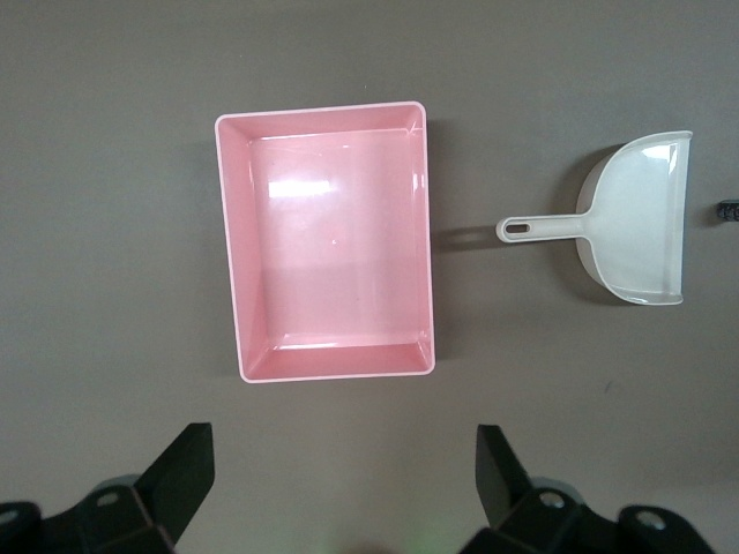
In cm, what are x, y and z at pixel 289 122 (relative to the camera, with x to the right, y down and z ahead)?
(-10.2, -19.3, 54.2)

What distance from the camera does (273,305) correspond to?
25.14 inches

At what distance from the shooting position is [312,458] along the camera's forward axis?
672mm

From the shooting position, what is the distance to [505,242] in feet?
2.060

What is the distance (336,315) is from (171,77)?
392 mm

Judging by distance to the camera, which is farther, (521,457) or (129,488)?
(521,457)

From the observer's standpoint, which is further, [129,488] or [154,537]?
[129,488]

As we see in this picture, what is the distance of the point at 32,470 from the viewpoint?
2.213 feet

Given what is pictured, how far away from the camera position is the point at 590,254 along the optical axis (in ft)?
2.017

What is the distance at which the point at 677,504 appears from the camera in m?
0.683

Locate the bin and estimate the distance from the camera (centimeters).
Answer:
(237, 231), 55.5 centimeters

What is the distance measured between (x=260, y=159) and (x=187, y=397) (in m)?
0.362

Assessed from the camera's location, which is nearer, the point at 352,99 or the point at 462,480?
the point at 352,99

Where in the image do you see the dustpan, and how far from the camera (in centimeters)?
(641, 221), 62.1 centimeters

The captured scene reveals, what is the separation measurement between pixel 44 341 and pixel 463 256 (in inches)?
24.37

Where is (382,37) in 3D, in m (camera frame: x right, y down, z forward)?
(0.013, -0.324, 0.590)

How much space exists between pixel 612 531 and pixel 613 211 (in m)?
0.609

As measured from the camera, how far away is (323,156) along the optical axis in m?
0.610

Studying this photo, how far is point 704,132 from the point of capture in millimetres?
607
